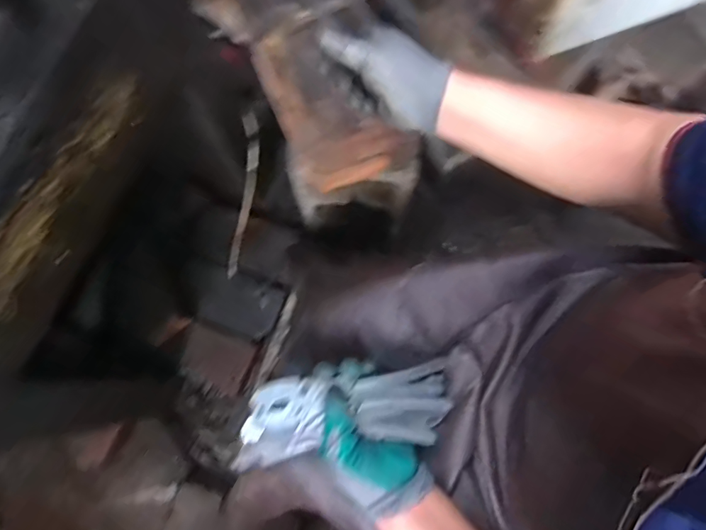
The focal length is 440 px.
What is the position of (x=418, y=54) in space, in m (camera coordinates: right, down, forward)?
(0.059, -0.190, 0.398)

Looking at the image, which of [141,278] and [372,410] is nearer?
[372,410]

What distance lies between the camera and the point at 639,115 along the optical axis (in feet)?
1.181

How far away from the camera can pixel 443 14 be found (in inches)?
25.95

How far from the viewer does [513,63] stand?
2.142 feet

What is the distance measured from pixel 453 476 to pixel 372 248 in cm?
60.1

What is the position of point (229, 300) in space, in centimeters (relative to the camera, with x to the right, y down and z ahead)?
(-25.6, 7.4, 91.4)

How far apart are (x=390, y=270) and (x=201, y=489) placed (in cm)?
56.6

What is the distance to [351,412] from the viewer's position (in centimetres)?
39.1

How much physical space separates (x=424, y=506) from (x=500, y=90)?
37.1cm

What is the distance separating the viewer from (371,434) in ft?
1.292

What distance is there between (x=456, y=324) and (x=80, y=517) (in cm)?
90.9

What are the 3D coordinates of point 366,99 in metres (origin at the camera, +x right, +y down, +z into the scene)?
(0.012, -0.157, 0.418)

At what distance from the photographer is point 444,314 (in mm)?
453

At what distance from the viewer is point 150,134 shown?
0.819 meters

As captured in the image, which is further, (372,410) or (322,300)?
(322,300)

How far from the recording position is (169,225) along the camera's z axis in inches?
33.88

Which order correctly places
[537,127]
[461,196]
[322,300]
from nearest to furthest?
1. [537,127]
2. [322,300]
3. [461,196]

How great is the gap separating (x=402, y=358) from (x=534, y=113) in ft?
0.834

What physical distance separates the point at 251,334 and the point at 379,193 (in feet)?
1.329

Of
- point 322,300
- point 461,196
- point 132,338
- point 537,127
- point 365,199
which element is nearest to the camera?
point 537,127

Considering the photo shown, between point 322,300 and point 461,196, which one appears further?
point 461,196

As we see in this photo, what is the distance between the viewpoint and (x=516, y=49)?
0.661 m
